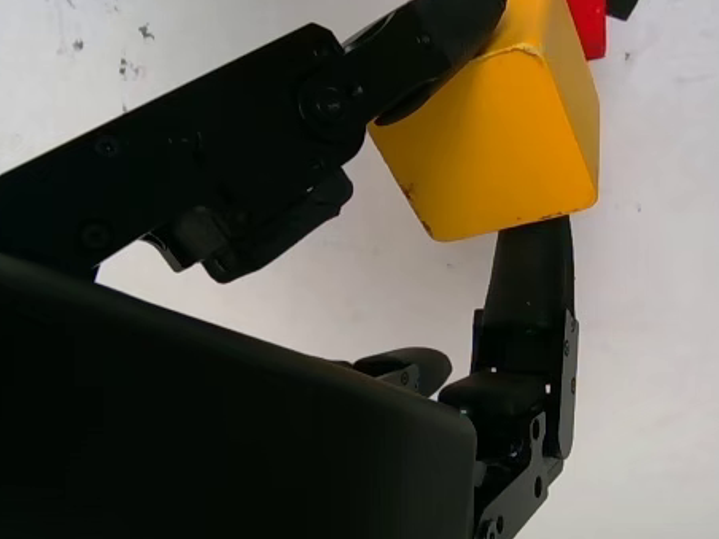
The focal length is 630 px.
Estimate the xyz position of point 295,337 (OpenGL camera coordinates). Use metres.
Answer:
(-0.035, -0.038, -0.355)

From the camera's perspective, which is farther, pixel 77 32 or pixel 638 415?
pixel 638 415

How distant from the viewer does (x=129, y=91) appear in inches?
10.82

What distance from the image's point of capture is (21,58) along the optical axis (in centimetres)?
27.2

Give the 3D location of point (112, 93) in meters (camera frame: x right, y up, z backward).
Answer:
(-0.105, 0.076, -0.277)

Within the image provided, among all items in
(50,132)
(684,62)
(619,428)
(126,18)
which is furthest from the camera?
(619,428)

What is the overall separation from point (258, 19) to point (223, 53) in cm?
2.1

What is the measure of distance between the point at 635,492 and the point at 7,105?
16.72 inches

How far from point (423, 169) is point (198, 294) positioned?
234 mm

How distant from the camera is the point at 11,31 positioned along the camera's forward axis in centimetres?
26.5

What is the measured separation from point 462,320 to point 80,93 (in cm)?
20.8

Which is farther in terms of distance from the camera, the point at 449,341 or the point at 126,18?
the point at 449,341

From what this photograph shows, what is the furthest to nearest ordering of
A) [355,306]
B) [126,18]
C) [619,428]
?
[619,428], [355,306], [126,18]

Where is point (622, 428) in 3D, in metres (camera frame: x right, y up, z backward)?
(0.161, -0.098, -0.369)

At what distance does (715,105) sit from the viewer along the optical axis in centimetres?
23.9

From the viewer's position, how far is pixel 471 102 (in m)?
0.124

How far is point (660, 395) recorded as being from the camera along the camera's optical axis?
34.7 centimetres

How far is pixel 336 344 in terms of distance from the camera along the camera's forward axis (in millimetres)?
355

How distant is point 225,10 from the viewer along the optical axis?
246 millimetres

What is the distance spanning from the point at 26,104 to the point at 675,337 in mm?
333

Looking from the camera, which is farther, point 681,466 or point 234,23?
point 681,466

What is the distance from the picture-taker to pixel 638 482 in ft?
1.316
